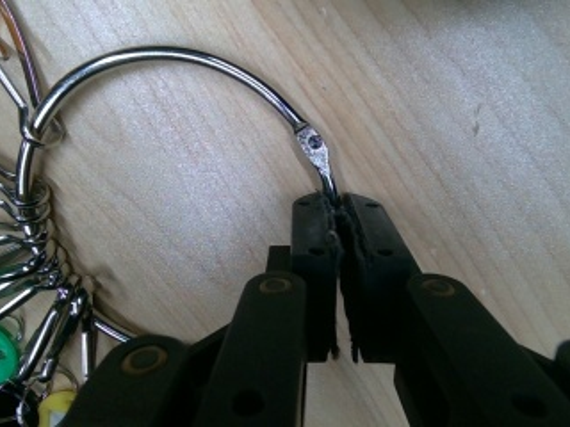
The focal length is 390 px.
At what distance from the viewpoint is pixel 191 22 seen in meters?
0.096

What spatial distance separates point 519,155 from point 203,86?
84 mm

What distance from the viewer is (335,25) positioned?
0.303 ft

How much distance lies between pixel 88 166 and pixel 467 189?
0.103 metres

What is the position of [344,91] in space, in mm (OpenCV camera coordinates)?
(15, -31, 97)

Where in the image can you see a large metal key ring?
(166, 68)

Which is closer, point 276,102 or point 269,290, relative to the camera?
point 269,290

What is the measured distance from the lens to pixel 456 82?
0.094 meters

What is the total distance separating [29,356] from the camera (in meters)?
0.120

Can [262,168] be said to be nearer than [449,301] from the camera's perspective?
No

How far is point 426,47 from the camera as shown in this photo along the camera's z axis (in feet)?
0.302

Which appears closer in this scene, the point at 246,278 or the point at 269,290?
the point at 269,290

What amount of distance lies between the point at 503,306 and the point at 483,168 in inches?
1.69

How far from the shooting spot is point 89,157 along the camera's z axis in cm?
10.7

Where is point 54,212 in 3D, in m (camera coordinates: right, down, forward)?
(-0.065, 0.000, 0.112)

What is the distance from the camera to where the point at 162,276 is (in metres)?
0.115

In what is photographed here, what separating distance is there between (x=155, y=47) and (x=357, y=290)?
7.5 cm

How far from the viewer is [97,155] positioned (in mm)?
107
